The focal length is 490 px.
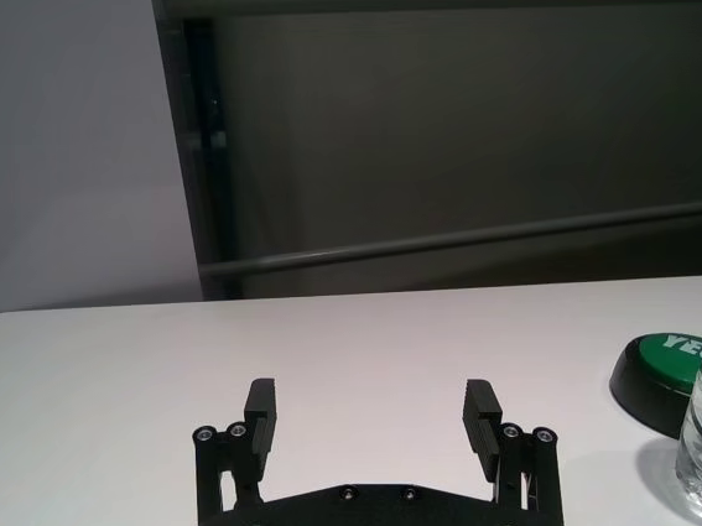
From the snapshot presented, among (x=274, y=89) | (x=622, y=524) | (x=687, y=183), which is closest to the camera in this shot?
(x=622, y=524)

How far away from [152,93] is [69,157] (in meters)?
0.097

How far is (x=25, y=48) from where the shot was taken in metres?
0.393

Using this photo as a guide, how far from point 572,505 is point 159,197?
1.377 feet

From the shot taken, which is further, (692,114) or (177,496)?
(692,114)

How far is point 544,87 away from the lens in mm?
610

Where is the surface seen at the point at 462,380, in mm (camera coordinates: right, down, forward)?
(80, 84, 349)

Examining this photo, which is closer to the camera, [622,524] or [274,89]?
[622,524]

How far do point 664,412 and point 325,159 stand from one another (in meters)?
0.411

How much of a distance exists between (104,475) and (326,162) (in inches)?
15.53

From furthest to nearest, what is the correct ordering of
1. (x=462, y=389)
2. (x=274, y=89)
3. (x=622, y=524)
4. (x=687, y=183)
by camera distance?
(x=687, y=183) → (x=274, y=89) → (x=462, y=389) → (x=622, y=524)

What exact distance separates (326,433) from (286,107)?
362 millimetres

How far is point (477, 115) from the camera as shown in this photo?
1.964 ft

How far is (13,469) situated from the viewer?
0.936 feet

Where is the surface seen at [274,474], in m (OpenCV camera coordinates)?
(-0.044, 0.121, 0.275)

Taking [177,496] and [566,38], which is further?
[566,38]

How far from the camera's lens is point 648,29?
2.034 ft

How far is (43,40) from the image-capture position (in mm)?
394

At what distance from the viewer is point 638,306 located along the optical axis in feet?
1.440

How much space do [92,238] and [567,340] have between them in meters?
0.444

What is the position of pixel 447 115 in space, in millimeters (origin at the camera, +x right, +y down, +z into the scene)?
(117, -178, 588)

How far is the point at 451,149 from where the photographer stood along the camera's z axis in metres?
0.607

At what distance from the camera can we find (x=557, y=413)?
1.021 ft
